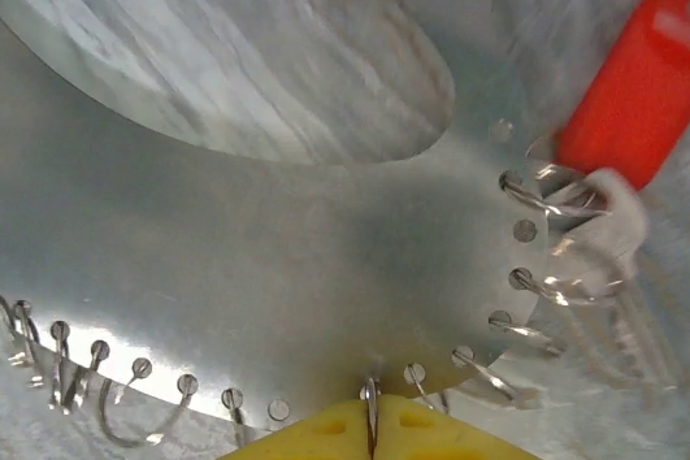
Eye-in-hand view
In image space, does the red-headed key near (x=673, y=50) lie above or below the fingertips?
In the picture, the red-headed key near (x=673, y=50) is above the fingertips.
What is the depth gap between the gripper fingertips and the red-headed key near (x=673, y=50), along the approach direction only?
In the gripper's forward direction, the gap from the tips to the red-headed key near (x=673, y=50) measures 0.038 m.
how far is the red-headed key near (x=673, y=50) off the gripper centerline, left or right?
The arm's lateral step to align the jaws with the red-headed key near (x=673, y=50) is 0.061 m right.
